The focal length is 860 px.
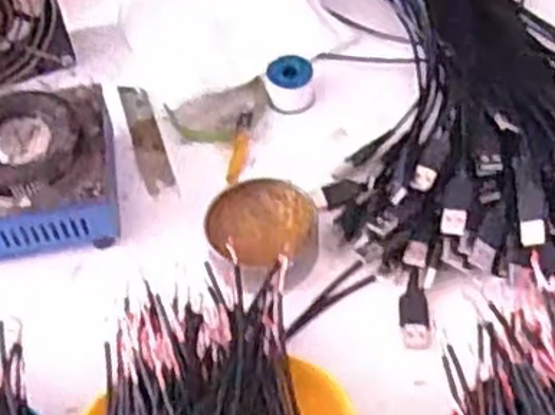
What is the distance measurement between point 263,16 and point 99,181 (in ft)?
0.590

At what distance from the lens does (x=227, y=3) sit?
1.980 feet

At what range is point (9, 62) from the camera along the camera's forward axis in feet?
1.887

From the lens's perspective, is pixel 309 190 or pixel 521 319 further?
pixel 309 190

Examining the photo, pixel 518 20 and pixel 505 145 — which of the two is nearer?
pixel 505 145

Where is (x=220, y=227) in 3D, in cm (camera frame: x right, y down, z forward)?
(-3.2, 1.2, 48.5)

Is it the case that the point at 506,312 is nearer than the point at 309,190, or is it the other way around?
the point at 506,312

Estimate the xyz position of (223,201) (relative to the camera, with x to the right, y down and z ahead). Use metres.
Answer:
(-0.031, -0.003, 0.493)

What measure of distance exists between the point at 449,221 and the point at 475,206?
23 millimetres

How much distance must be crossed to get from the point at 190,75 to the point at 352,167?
0.134 meters

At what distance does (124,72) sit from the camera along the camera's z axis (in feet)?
1.948

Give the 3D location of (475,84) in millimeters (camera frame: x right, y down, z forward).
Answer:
(120, -75, 521)

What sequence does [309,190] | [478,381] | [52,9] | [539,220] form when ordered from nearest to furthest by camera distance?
[478,381], [539,220], [309,190], [52,9]

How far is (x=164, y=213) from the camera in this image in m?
0.517

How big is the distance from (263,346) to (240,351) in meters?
0.015

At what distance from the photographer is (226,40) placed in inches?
23.29

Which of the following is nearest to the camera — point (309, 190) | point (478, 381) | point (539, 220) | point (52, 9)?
point (478, 381)

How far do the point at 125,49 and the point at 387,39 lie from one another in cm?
18.0

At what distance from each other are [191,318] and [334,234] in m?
0.113

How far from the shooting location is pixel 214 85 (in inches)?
22.52

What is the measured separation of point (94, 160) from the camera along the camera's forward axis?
0.499 metres

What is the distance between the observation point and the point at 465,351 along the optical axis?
40.7 centimetres

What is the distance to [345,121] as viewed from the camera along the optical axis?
1.830 ft
